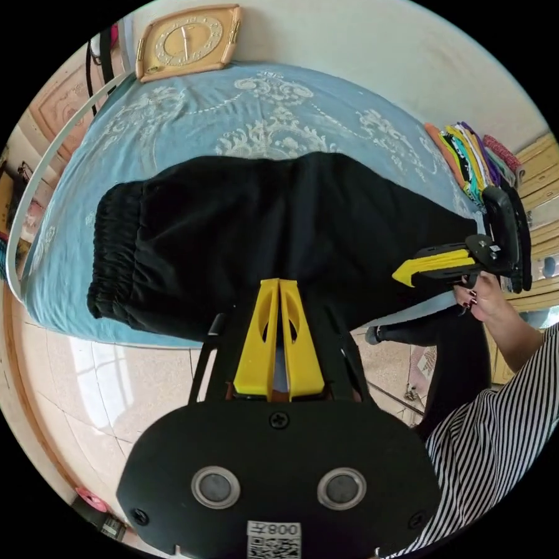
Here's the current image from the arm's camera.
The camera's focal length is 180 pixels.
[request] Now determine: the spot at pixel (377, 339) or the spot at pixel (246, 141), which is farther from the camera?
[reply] The spot at pixel (377, 339)
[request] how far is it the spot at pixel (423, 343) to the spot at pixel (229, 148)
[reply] About 1.045 m
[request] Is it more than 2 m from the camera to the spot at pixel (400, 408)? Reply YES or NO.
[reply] NO
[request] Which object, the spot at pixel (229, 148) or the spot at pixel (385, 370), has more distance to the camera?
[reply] The spot at pixel (385, 370)
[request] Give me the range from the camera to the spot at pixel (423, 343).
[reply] About 0.628 m
